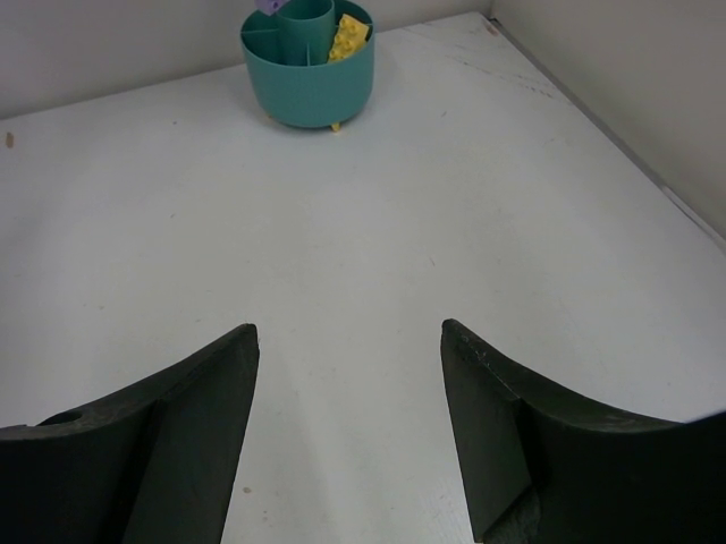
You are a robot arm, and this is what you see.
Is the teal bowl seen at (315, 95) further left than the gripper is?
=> yep
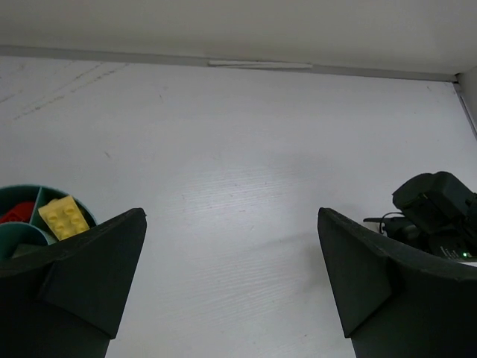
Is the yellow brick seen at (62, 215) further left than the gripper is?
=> yep
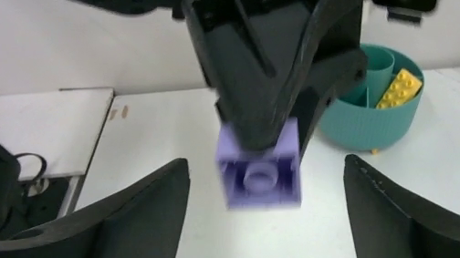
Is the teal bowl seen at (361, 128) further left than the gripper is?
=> nope
